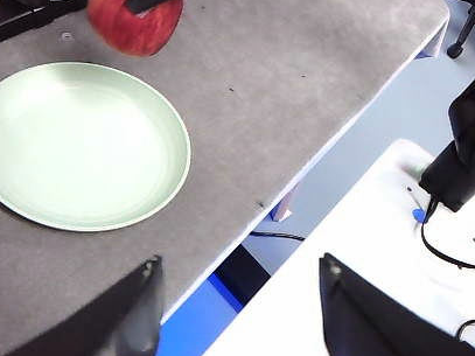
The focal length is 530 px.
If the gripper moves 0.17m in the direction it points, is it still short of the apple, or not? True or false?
True.
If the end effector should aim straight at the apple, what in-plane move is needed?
Left 0.095m and up 0.016m.
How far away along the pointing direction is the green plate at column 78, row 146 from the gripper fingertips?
0.373m.
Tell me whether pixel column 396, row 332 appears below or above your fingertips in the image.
Below.
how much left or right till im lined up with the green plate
Left 0.158m.
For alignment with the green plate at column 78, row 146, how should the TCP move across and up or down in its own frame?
Left 0.158m and down 0.091m.
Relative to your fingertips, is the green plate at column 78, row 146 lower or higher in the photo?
Higher.
